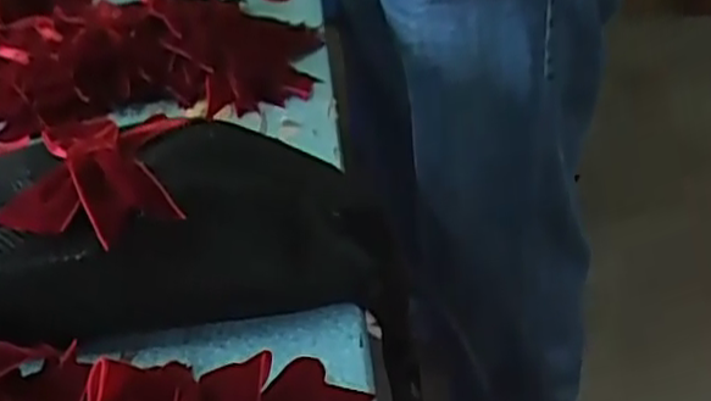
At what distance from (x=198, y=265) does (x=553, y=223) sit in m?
0.544

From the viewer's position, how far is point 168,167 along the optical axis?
41.7 cm

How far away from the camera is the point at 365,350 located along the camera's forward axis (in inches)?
16.71

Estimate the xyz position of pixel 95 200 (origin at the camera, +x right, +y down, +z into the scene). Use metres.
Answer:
(-0.126, 0.000, 0.396)

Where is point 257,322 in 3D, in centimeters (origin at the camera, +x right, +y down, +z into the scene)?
(-5.3, 6.6, 44.3)

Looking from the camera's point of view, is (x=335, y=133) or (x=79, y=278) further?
(x=335, y=133)

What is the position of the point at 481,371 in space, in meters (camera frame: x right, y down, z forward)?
(0.145, 0.197, 0.945)

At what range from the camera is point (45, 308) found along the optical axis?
412 mm

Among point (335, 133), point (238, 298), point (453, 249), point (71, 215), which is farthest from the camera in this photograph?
point (453, 249)

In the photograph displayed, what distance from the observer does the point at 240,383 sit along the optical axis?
1.242ft

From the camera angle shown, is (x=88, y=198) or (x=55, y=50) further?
(x=55, y=50)

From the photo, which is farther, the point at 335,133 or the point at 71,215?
the point at 335,133

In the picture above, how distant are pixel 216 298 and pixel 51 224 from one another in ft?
0.298

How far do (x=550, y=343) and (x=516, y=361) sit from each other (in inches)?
2.20

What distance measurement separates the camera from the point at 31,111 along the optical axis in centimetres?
62.3

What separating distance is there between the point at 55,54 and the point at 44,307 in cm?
30.6

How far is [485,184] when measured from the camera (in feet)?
2.537

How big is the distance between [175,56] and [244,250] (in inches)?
10.57

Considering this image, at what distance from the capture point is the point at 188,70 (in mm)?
660

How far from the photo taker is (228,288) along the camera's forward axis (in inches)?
16.93

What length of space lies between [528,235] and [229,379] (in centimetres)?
52.8

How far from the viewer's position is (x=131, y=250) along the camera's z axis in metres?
0.399

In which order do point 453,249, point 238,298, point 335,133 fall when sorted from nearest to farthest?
point 238,298
point 335,133
point 453,249
